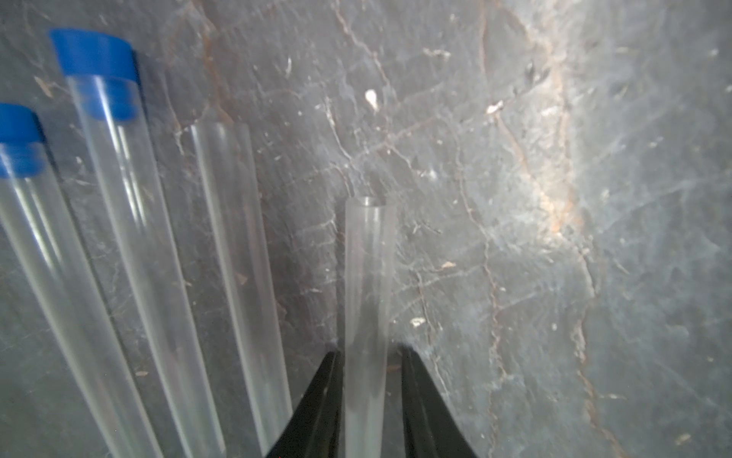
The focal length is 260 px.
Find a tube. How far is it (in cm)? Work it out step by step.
Position in the image: (367, 374)
Opposite edges: (345, 327), (387, 327)
Apparent span = 387 − 345 = 42 px
True span ≈ 1.5 cm
Depth = focal length × true span ÷ apparent span = 260 × 1.5 ÷ 42 = 9.3 cm
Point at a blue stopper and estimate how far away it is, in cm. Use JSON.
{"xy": [90, 53], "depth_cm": 7.1}
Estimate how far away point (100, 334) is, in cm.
10.9
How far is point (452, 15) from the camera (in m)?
0.068
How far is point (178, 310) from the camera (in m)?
0.101
